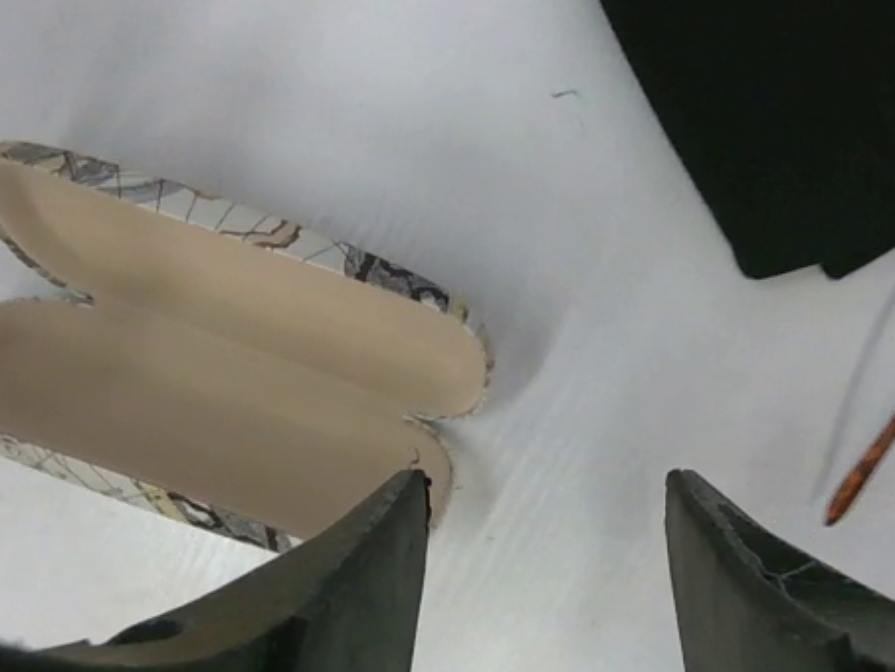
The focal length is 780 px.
Is the black cloth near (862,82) leftward or rightward of the gripper? Tell me briefly. -> It's right for the black cloth.
Determine the axial distance between the fingertips and the patterned case near (167,197). Tell me briefly. -> Looks like 9.2 cm.
Along the approach direction, how far is the black cloth past the fingertips? Tell me briefly. -> Something like 14.3 cm.
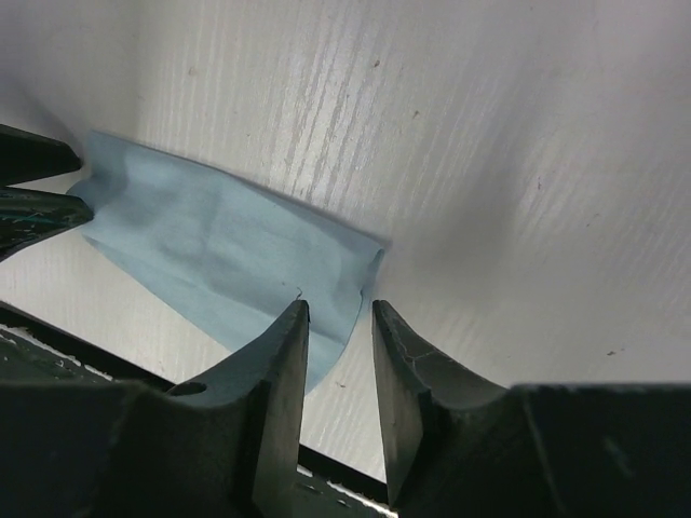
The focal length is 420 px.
Is the light blue cloth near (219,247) leftward or rightward of the gripper? Tell me briefly. -> It's left for the light blue cloth.
Determine the axial distance between the fingertips and the light blue cloth. Tell me briefly. -> Looks like 3.6 cm.
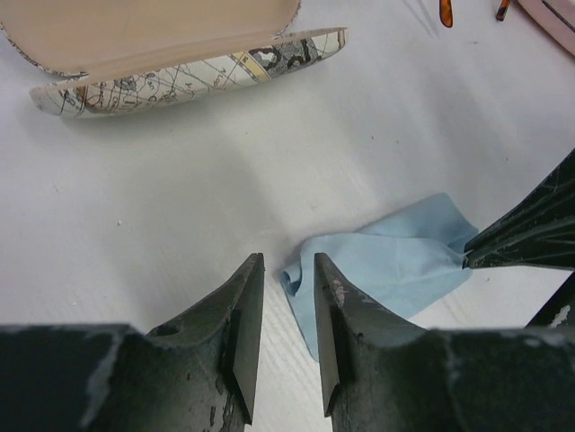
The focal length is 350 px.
Is the map-print case near (124,56) leftward or rightward of the gripper? Tell me briefly. -> It's left for the map-print case near (124,56).
Determine the axial distance between the fingertips and the light blue cloth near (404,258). Tell me briefly. -> Looks like 4.0 cm.
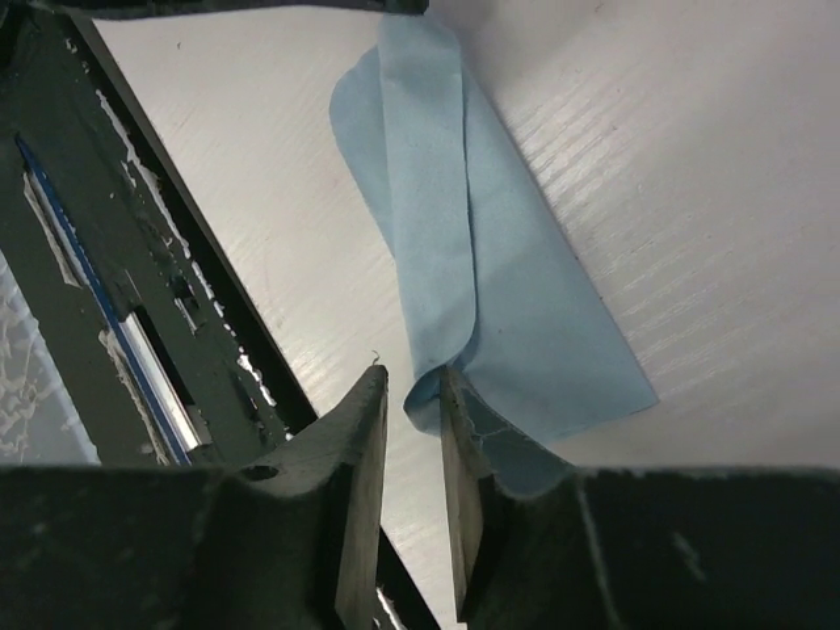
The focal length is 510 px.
Is the light blue cloth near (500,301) leftward or rightward of the gripper? Tell me briefly. -> It's right for the light blue cloth.
Determine the axial distance between the fingertips and the light blue cloth. Tell me briefly. -> Looks like 1.8 cm.
